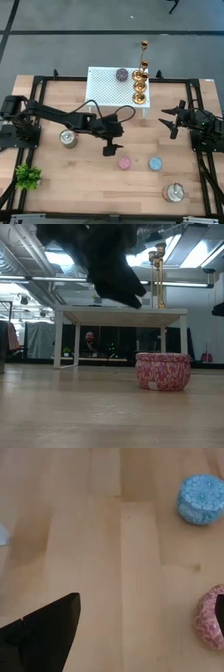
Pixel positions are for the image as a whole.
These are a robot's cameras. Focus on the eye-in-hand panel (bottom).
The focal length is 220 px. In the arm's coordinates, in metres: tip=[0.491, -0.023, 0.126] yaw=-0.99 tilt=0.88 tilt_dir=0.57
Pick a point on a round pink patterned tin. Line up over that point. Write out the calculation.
Round pink patterned tin: pixel (208, 618)
Going straight down, the gripper lands at: (136, 648)
Offset right in the picture ≈ 0.064 m
Offset up in the picture ≈ 0.019 m
Picture right, in the arm's axes = (cos(yaw), sin(yaw)) = (cos(-0.99), sin(-0.99)) = (0.549, -0.836)
Picture up, in the arm's axes = (-sin(yaw), cos(yaw)) = (0.836, 0.549)
Move = offset right × picture right + offset up × picture up = 0.064 × (0.549, -0.836) + 0.019 × (0.836, 0.549) = (0.051, -0.043) m
Goal = tip + move = (0.491, -0.023) + (0.051, -0.043) = (0.542, -0.066) m
Distance to move = √(0.051² + (-0.043)²) = 0.067 m
Already lined up (within 0.02 m)? 0.067 ≥ 0.02, so no
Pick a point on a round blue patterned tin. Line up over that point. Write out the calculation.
Round blue patterned tin: pixel (204, 499)
Going straight down, the gripper lands at: (136, 648)
Offset right in the picture ≈ 0.084 m
Offset up in the picture ≈ 0.163 m
Picture right, in the arm's axes = (cos(yaw), sin(yaw)) = (cos(-0.99), sin(-0.99)) = (0.549, -0.836)
Picture up, in the arm's axes = (-sin(yaw), cos(yaw)) = (0.836, 0.549)
Move = offset right × picture right + offset up × picture up = 0.084 × (0.549, -0.836) + 0.163 × (0.836, 0.549) = (0.182, 0.019) m
Goal = tip + move = (0.491, -0.023) + (0.182, 0.019) = (0.673, -0.004) m
Distance to move = √(0.182² + 0.019²) = 0.183 m
Already lined up (within 0.02 m)? 0.183 ≥ 0.02, so no
